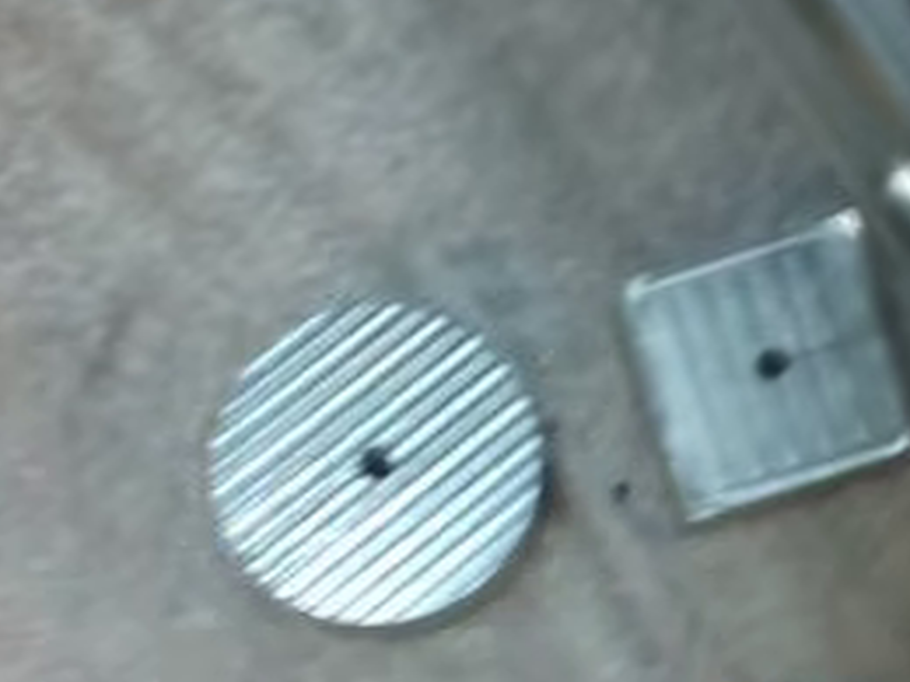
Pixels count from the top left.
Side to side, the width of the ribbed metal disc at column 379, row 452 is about 50 millimetres.
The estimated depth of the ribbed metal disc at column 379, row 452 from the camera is 326 millimetres.
